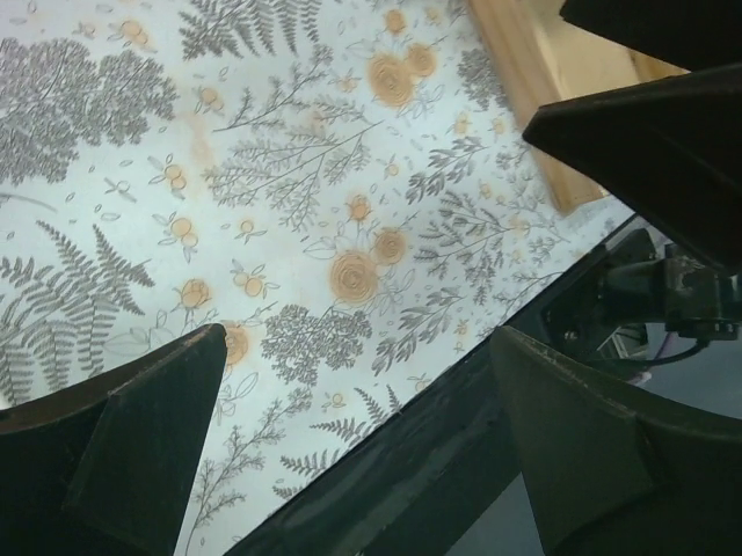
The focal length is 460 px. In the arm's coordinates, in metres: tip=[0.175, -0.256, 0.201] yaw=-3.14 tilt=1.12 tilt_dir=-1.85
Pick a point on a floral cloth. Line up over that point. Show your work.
Floral cloth: pixel (305, 174)
Where the gripper would land: (229, 346)
Offset right in the image ≈ 0.047 m
Offset up in the image ≈ 0.127 m
Image right, in the arm's axes = (cos(yaw), sin(yaw)) = (cos(-3.14), sin(-3.14)) = (-1.000, -0.002)
Image up, in the arm's axes = (-sin(yaw), cos(yaw)) = (0.002, -1.000)
Move = offset right × image right + offset up × image up = 0.047 × (-1.000, -0.002) + 0.127 × (0.002, -1.000) = (-0.047, -0.127) m
Target = tip + move = (0.175, -0.256) + (-0.047, -0.127) = (0.128, -0.383) m
Distance to move = √((-0.047)² + (-0.127)²) = 0.135 m
Already lined up (within 0.02 m)? 0.135 ≥ 0.02, so no
